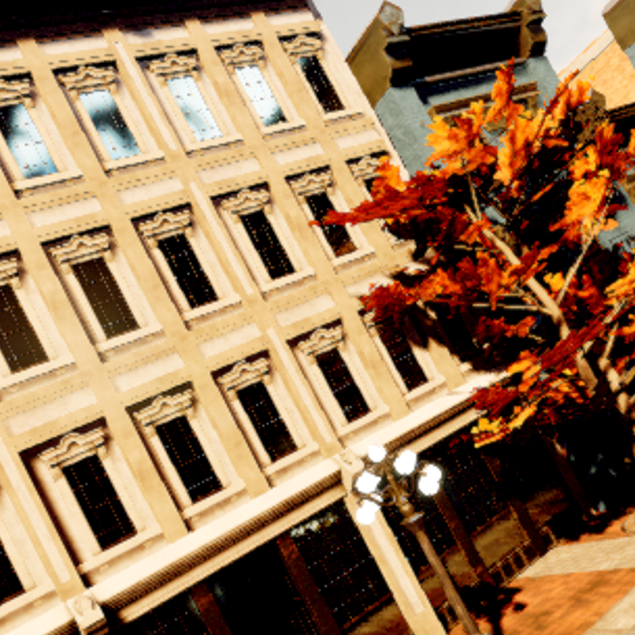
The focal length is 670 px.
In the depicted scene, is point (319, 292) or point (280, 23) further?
point (280, 23)

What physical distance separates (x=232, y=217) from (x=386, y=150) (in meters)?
4.46

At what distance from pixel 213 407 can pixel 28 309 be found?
3295 mm

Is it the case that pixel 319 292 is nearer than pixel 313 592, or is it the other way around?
pixel 313 592

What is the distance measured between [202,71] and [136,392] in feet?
22.9

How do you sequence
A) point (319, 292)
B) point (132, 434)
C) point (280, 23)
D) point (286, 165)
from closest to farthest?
point (132, 434)
point (319, 292)
point (286, 165)
point (280, 23)

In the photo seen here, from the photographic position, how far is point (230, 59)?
1434 cm

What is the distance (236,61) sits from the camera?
14.4m

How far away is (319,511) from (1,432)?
17.2 feet

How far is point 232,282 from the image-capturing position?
40.1ft

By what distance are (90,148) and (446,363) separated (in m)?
7.75

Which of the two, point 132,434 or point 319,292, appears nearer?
point 132,434

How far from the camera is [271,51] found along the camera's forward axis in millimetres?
14862

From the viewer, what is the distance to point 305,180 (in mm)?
13959

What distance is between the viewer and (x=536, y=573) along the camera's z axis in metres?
12.2

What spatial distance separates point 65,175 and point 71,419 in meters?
4.32

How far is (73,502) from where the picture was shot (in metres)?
9.34

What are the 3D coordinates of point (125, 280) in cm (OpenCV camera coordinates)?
(-327, -59, 1133)

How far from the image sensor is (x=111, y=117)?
12547 millimetres

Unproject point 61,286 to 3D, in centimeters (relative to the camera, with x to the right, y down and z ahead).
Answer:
(-409, -46, 1052)

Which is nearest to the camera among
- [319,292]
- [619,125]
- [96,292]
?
[96,292]

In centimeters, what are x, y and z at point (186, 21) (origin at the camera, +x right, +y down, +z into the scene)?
(-264, -564, 1407)

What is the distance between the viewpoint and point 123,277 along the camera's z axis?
11.3 m
